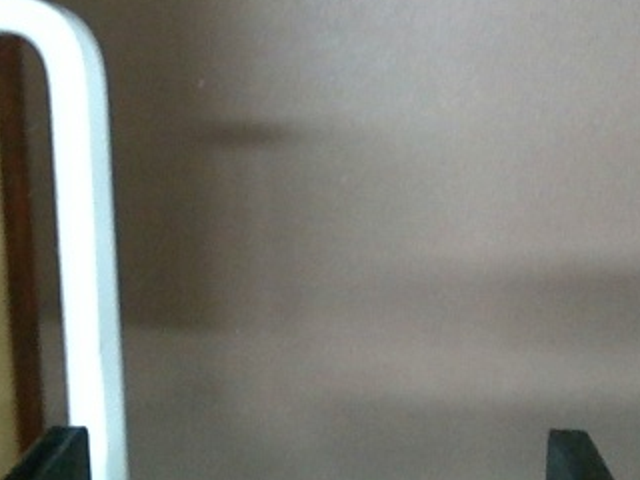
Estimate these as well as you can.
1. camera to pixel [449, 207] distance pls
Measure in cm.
30.0 cm
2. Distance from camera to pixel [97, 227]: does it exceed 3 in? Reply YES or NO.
YES
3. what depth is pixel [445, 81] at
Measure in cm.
29.1 cm
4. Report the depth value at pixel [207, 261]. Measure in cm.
32.4 cm
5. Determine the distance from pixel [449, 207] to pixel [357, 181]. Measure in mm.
37 mm
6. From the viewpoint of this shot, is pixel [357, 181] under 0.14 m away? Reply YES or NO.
NO
